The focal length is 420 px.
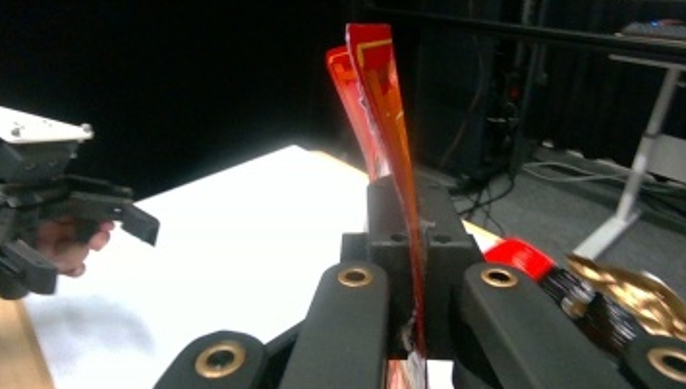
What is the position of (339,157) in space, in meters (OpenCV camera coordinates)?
(-0.015, -0.165, 1.888)

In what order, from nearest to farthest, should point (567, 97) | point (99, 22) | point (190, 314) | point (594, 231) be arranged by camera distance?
1. point (190, 314)
2. point (99, 22)
3. point (594, 231)
4. point (567, 97)

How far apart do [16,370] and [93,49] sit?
2.980 feet

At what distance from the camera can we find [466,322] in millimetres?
71

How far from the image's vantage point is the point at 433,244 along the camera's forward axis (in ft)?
0.256

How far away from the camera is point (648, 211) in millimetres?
1716

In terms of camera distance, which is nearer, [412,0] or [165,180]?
[165,180]

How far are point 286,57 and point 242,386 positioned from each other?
5.234 ft

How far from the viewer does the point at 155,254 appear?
57.9 cm

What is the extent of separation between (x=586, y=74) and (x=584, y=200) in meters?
0.632

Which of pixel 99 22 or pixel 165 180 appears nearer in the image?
pixel 99 22

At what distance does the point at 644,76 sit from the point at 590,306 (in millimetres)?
2093

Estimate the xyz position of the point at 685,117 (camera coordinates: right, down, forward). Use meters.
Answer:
(1.326, -0.300, 1.559)

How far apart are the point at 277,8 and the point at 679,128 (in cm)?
160.1

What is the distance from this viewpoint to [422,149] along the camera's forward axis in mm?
1772

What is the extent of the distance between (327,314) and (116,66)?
4.230 feet

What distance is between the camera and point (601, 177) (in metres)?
1.916

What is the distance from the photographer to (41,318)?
0.487 metres

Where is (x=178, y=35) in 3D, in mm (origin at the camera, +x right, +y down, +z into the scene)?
(-474, -459, 1229)

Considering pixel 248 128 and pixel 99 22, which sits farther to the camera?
pixel 248 128

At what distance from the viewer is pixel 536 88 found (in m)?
1.588

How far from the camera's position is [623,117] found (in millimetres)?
1922

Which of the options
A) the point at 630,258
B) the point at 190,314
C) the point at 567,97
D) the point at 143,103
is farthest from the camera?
the point at 567,97
